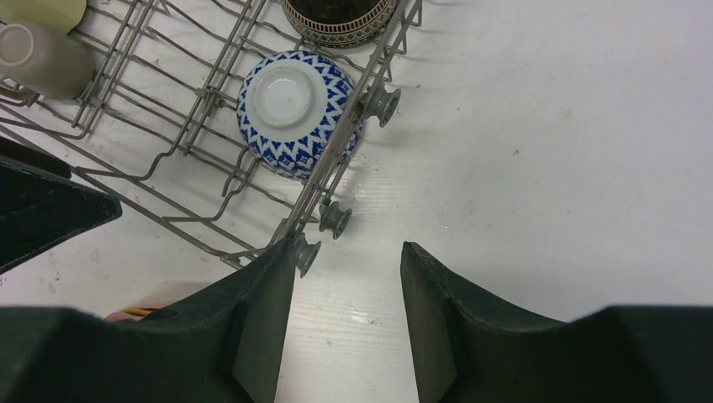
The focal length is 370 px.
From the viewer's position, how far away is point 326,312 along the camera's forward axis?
336 millimetres

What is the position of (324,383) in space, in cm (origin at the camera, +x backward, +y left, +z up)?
(-33.3, 2.6, -16.7)

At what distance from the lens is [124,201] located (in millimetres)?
359

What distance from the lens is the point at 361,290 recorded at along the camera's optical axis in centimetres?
33.3

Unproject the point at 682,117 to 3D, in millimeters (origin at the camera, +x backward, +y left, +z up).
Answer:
(-305, -278, 71)

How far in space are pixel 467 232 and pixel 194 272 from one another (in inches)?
10.33

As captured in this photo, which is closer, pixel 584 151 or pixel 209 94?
pixel 584 151

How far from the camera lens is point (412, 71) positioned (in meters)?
0.339

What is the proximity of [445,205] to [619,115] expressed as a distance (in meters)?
0.168

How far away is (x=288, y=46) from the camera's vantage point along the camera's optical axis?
0.357 m

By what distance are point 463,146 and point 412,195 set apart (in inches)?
2.50

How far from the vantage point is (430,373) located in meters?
0.095

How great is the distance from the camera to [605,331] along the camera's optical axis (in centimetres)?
3.5

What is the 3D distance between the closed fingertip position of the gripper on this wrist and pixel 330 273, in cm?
19.6

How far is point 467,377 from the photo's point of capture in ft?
0.220

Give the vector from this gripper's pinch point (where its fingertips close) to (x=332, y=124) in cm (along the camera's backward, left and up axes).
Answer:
(-14.6, 1.4, 8.0)

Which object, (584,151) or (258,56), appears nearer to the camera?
(584,151)

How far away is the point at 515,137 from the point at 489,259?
111mm

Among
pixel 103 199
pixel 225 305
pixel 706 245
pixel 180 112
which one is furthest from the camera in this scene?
pixel 180 112

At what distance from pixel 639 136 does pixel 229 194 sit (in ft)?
1.222

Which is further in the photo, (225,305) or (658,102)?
(658,102)

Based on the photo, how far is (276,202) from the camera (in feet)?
1.147

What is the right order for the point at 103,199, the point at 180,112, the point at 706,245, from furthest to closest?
1. the point at 180,112
2. the point at 706,245
3. the point at 103,199

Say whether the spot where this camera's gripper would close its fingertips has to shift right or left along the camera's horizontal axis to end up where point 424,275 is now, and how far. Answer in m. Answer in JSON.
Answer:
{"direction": "right", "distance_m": 0.023}

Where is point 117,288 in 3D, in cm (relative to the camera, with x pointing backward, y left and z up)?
(-36.7, 24.1, -8.9)

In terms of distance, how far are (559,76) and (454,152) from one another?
11.4 cm

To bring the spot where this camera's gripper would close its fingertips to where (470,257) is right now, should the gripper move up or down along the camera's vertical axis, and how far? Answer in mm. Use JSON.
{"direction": "down", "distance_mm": 32}
